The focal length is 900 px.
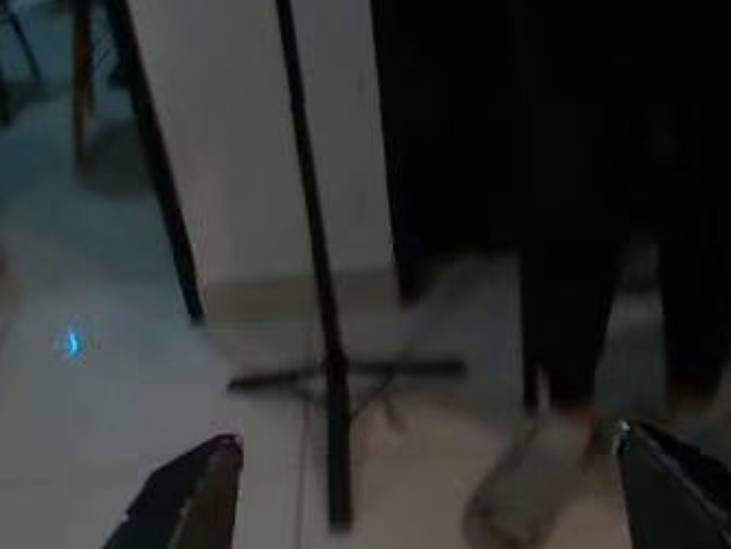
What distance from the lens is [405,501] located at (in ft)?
3.722

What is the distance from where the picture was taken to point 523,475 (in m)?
1.075

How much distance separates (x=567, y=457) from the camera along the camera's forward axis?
1.083 meters

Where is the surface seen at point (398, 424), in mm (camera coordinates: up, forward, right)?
(-213, 1256, 48)

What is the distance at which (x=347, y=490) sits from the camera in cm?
111.9

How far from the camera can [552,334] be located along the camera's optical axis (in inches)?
40.71

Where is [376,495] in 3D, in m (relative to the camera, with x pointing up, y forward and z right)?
(-0.286, 1.146, 0.015)

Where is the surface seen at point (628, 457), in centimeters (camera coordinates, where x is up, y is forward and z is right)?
(-2.4, 11.4, 3.4)

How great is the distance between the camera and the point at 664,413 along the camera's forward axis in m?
1.178

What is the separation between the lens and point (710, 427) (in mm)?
1142

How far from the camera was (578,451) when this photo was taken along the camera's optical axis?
109.2 centimetres

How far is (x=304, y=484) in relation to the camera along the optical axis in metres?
1.174
